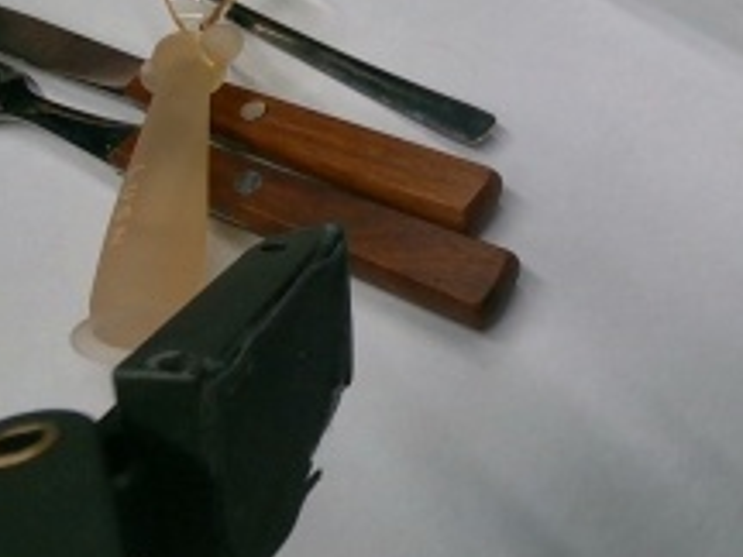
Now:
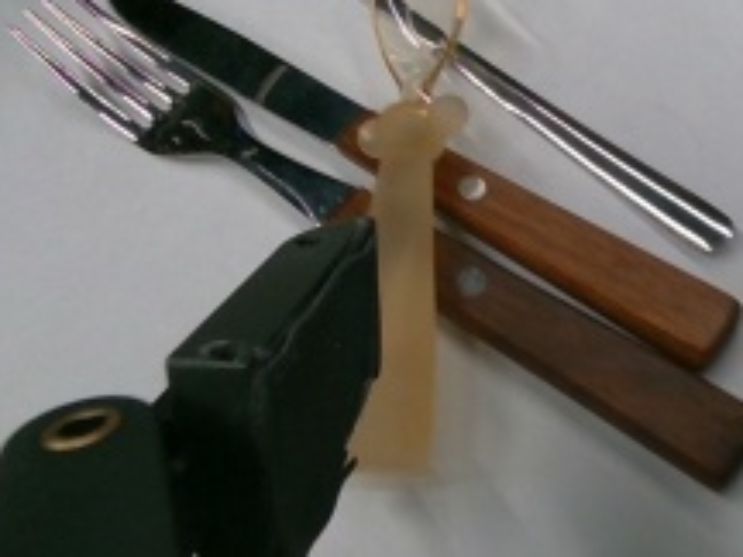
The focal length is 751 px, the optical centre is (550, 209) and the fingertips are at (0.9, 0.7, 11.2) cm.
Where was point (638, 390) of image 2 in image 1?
[401, 247]
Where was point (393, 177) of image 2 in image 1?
[164, 99]
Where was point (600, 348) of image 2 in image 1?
[368, 220]
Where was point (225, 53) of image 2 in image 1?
[16, 33]
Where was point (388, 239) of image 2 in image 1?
[158, 144]
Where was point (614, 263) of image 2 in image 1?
[382, 153]
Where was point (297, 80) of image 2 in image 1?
[89, 48]
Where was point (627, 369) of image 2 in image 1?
[392, 232]
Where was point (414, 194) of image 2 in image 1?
[187, 113]
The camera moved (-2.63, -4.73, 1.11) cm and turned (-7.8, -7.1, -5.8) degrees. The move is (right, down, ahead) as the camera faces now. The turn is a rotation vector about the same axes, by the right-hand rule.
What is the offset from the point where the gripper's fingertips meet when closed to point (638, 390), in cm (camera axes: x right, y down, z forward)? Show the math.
Same point in image 1: (401, 247)
Lens distortion: small
With the camera's turn undone = (401, 247) rotated by (7.8, 7.1, 5.8) degrees = (498, 134)
Shift in y = 134 − 390 = -256 px
Pixels from centre = 134 − 209 = -75 px
Depth = (focal length × move down − pixels from centre × move ahead) / shift = (751 × (-4.73) − (-75) × 1.11) / (-256) = (-3552.23 − (-83.25)) / (-256) = -3468.98 / (-256) = 13.6 cm
Right of the camera = (x − centre x) × depth / focal length = (638 − 550) × 13.6 / 751 = 1.6 cm
Down from the camera = (y − centre y) × depth / focal length = (390 − 209) × 13.6 / 751 = 3.3 cm
From the fingertips = (right, down, depth) − fingertips = (1.6, 3.3, 13.6) − (0.9, 0.7, 11.2) = (0.7, 2.6, 2.4) cm
If I closed now, would that point be between the fingertips? no
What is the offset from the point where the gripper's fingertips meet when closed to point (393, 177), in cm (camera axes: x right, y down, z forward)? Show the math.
Same point in image 1: (164, 99)
Lens distortion: small
With the camera's turn undone = (164, 99) rotated by (7.8, 7.1, 5.8) degrees = (283, -33)
Shift in y = -33 − 177 = -210 px
Pixels from centre = -33 − 209 = -242 px
Depth = (focal length × move down − pixels from centre × move ahead) / shift = (751 × (-4.73) − (-242) × 1.11) / (-210) = (-3552.23 − (-268.62)) / (-210) = -3283.61 / (-210) = 15.6 cm
Right of the camera = (x − centre x) × depth / focal length = (393 − 550) × 15.6 / 751 = -3.3 cm
Down from the camera = (y − centre y) × depth / focal length = (177 − 209) × 15.6 / 751 = -0.7 cm
From the fingertips = (right, down, depth) − fingertips = (-3.3, -0.7, 15.6) − (0.9, 0.7, 11.2) = (-4.2, -1.4, 4.4) cm
If I closed now, would that point be between the fingertips? no
